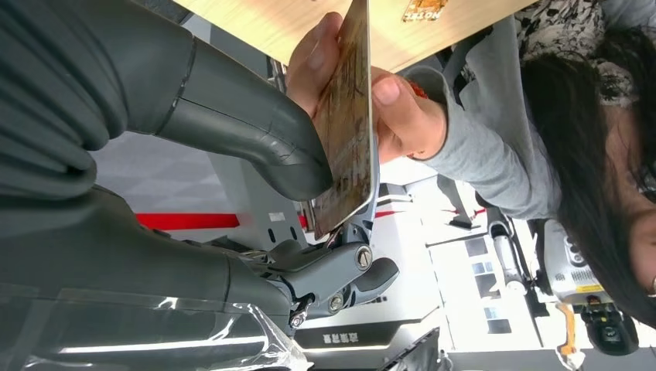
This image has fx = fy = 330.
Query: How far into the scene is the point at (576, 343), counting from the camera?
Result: 1.45 metres.
